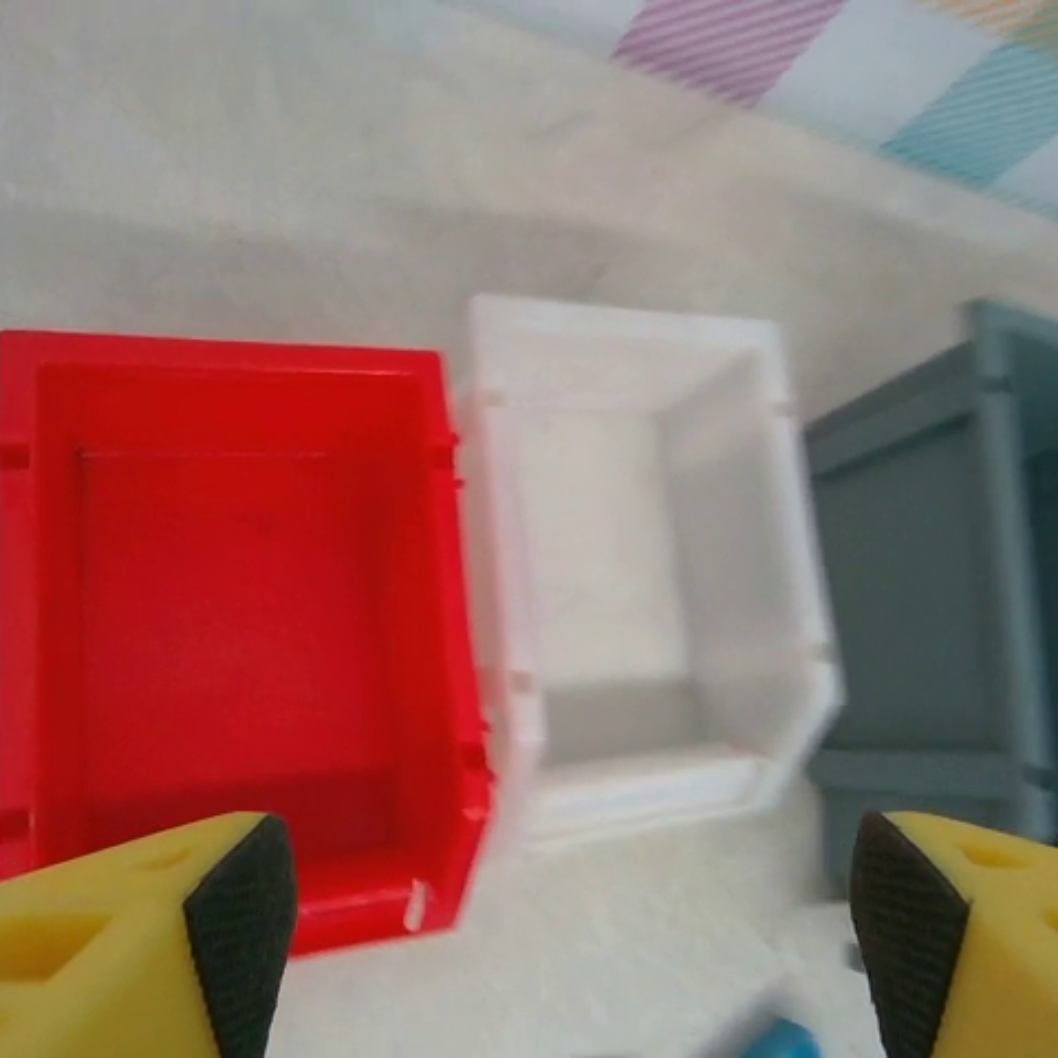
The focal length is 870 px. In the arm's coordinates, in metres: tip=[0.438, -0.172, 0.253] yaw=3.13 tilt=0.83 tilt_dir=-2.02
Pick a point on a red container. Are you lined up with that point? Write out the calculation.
Red container: at (234, 600)
Going straight down, the gripper lands at: (288, 804)
Gap right in the image ≈ -0.024 m
Gap up in the image ≈ 0.068 m
Image right, in the arm's axes = (cos(yaw), sin(yaw)) = (cos(3.13), sin(3.13)) = (-1.000, 0.012)
Image up, in the arm's axes = (-sin(yaw), cos(yaw)) = (-0.012, -1.000)
Move = gap right × image right + gap up × image up = -0.024 × (-1.000, 0.012) + 0.068 × (-0.012, -1.000) = (0.023, -0.068) m
Target = tip + move = (0.438, -0.172) + (0.023, -0.068) = (0.461, -0.240) m
Distance to move = √(0.023² + (-0.068)²) = 0.072 m
Lined up (within 0.02 m)? 0.072 ≥ 0.02, so no
